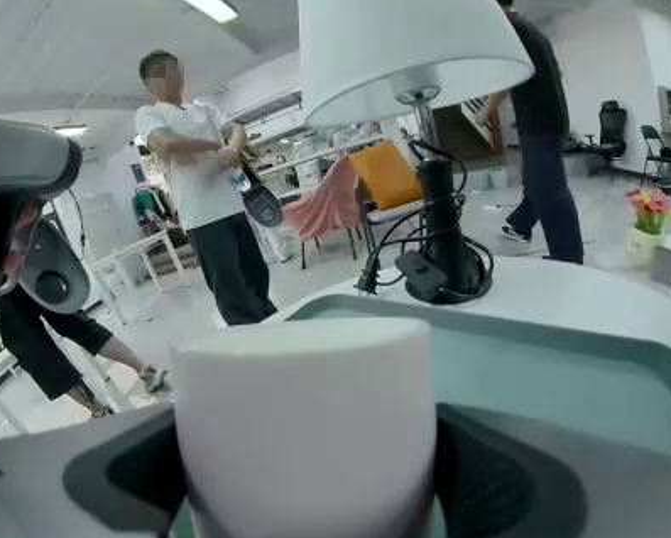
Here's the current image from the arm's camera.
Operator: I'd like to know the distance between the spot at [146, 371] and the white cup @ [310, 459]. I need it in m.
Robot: approx. 1.664 m
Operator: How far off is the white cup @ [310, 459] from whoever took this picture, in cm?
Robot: approx. 4.6 cm
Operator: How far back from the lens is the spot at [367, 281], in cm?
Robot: approx. 27.8 cm
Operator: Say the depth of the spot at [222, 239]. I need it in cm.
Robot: approx. 106.2 cm
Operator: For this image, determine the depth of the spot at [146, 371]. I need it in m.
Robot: approx. 1.178 m
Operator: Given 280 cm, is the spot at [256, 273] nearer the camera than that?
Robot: yes
